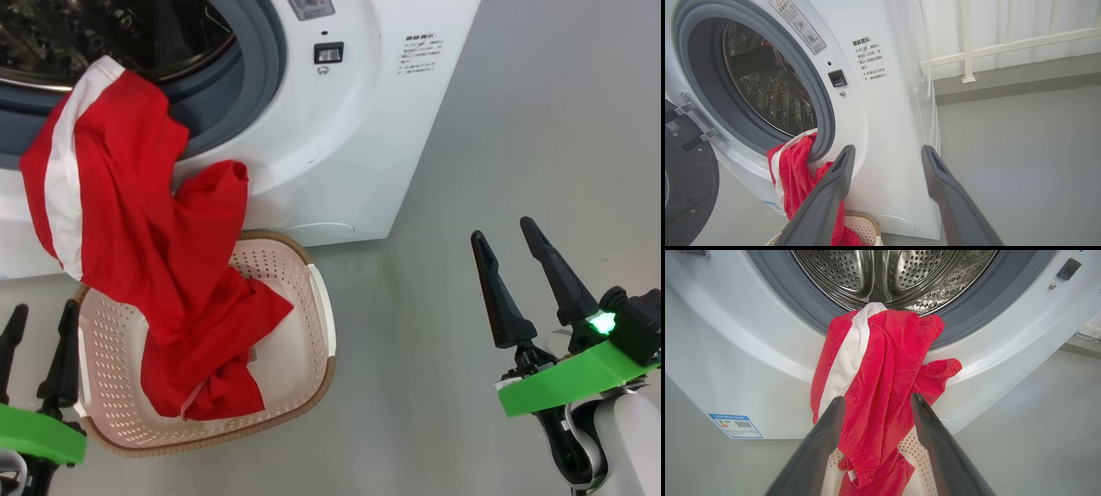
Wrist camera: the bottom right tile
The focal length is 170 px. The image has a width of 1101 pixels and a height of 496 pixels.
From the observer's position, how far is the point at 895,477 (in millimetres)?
308

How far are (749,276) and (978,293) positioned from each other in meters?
0.285

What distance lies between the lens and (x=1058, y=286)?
20.1 cm

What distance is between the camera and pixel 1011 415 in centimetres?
65.4

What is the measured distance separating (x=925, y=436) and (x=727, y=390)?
0.994 ft

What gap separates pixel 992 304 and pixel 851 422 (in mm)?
245

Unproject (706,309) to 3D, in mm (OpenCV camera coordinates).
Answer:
(-183, -61, 162)

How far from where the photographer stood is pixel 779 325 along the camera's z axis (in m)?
0.197

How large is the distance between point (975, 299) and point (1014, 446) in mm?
577

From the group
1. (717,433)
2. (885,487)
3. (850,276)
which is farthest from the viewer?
(850,276)

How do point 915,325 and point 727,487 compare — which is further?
point 727,487

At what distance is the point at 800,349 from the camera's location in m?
0.225

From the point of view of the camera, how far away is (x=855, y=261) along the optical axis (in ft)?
1.502

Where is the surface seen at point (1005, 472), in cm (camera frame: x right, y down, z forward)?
(36.7, 31.1, 47.5)

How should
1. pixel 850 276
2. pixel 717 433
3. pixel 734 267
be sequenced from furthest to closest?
pixel 850 276, pixel 717 433, pixel 734 267

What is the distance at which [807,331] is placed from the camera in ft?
0.681

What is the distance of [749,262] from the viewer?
0.478 feet

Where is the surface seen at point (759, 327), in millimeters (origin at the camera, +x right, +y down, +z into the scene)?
(-146, -49, 192)

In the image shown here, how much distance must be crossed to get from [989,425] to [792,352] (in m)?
0.668

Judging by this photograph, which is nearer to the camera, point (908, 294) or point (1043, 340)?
point (1043, 340)

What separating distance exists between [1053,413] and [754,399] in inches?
43.58

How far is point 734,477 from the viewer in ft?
1.061

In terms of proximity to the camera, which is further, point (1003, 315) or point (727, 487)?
point (727, 487)
